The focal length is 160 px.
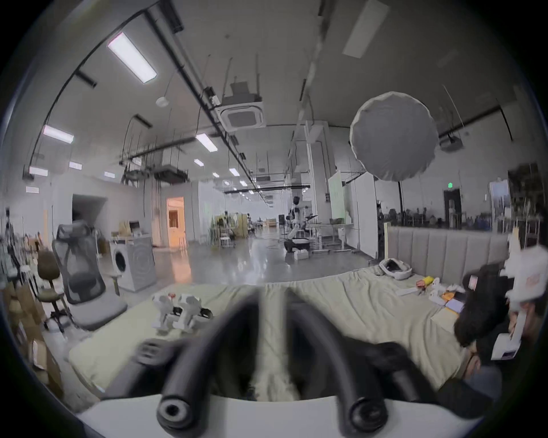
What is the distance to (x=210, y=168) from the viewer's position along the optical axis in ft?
24.40

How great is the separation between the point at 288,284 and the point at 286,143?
7752 millimetres

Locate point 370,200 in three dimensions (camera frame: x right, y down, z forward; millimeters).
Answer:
(1899, -375, 2834)

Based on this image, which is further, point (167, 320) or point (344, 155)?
point (344, 155)

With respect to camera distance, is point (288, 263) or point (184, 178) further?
point (184, 178)

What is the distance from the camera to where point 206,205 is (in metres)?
7.15

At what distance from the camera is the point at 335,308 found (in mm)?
733

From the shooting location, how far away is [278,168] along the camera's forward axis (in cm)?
808.6

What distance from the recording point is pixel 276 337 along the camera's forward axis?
1.862 ft

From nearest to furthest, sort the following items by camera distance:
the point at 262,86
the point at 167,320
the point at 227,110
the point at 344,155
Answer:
1. the point at 167,320
2. the point at 227,110
3. the point at 262,86
4. the point at 344,155

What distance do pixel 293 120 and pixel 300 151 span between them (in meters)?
1.61

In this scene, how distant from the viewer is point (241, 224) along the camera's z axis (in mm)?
7390

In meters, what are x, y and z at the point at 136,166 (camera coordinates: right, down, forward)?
(-5.960, -2.321, 5.119)

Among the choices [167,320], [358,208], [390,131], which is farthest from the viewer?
[358,208]

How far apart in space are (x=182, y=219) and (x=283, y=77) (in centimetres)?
697.0

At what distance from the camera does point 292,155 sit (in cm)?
758.0

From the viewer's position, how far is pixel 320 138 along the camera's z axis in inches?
245.85

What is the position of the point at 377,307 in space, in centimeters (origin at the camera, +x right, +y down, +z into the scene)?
(53.4, 45.4, 64.5)

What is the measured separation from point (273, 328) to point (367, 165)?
1.48 meters

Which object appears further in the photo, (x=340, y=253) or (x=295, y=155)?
(x=295, y=155)

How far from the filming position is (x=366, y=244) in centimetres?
316.8

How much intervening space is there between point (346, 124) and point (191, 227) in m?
8.44

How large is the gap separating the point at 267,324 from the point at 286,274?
2.25 m
